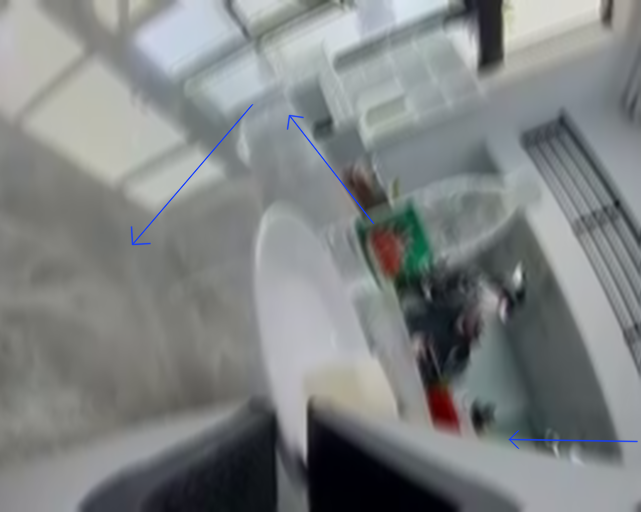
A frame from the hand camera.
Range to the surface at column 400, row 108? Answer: approx. 3.13 metres
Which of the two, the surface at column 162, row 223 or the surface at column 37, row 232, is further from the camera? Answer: the surface at column 162, row 223
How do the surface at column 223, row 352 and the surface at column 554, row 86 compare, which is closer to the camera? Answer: the surface at column 223, row 352
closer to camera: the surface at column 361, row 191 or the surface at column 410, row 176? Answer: the surface at column 361, row 191
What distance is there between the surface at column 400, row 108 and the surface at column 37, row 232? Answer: approx. 3.40 metres
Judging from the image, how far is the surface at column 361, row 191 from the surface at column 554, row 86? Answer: approx. 2.98 metres
